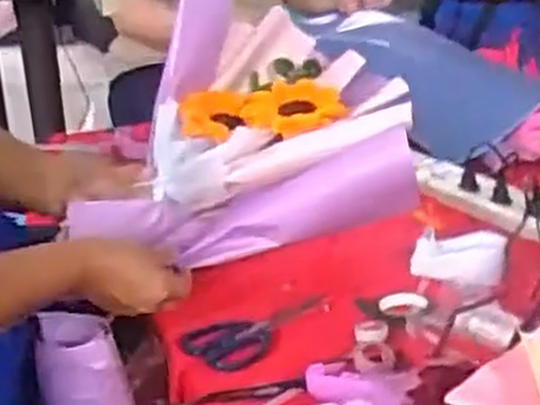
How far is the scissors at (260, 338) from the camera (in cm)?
91.7
